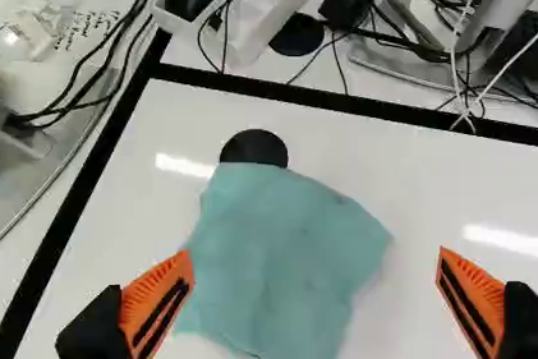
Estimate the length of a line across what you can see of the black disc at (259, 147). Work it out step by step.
Real size ≈ 8.2 cm
Edge pixels: (224, 144), (286, 150)
Size in the image = √((286 − 224)² + (150 − 144)²) = 62 px
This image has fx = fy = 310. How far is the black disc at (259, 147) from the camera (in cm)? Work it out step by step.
Distance from the camera = focal length × real size ÷ size in the image = 310 × 8.2 ÷ 62 = 41.0 cm
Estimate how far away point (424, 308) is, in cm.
33.2
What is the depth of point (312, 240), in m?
0.335
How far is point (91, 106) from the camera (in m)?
0.450
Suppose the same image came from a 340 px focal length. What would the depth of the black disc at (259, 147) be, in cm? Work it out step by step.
Distance from the camera = focal length × real size ÷ size in the image = 340 × 8.2 ÷ 62 = 45.0 cm
